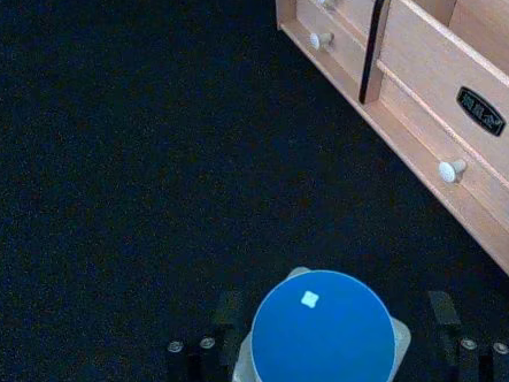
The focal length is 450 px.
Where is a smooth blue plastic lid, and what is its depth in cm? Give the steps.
Pixel: (322, 328)
Edges: (252, 340), (393, 330)
Apparent size = √((393 − 252)² + (340 − 330)²) = 141 px
Actual size ≈ 5.1 cm
Distance from the camera = focal length × actual size / apparent size = 450 × 5.1 / 141 = 16.3 cm
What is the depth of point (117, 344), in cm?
21.2
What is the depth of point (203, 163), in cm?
27.9
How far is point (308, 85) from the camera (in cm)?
32.7
